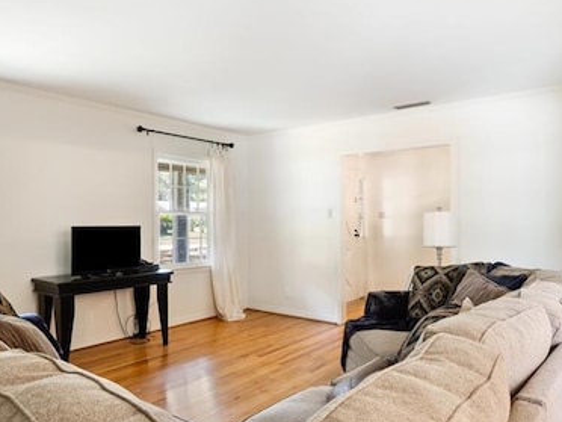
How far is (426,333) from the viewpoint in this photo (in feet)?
4.12

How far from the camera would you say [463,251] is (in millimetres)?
4692

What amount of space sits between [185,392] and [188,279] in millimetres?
2223

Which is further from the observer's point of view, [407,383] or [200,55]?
[200,55]

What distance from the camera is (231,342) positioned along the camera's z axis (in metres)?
4.50

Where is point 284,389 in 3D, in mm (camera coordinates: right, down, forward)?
(12, 1284, 3292)

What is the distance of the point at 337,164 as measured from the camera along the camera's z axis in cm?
550

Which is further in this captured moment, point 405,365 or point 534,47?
point 534,47

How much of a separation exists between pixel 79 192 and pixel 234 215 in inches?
83.6

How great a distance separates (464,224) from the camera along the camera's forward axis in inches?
184

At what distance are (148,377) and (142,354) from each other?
620 millimetres

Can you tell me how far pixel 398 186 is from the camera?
7.00 meters

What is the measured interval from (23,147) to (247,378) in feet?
8.93

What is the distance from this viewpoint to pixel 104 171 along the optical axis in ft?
14.5

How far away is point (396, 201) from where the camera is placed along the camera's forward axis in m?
7.02

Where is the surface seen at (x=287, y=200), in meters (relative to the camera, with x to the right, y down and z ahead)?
(0.06, -0.13, 5.89)

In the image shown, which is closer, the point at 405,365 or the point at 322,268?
the point at 405,365

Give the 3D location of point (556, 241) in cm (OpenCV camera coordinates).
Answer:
(235, 26, 426)

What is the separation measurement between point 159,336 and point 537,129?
4081 millimetres

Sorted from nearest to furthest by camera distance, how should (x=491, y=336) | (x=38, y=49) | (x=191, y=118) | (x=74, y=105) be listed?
(x=491, y=336)
(x=38, y=49)
(x=74, y=105)
(x=191, y=118)

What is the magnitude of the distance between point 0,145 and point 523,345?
389 cm

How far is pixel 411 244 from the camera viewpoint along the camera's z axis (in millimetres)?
6884

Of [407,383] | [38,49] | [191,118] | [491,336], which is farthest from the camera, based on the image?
[191,118]
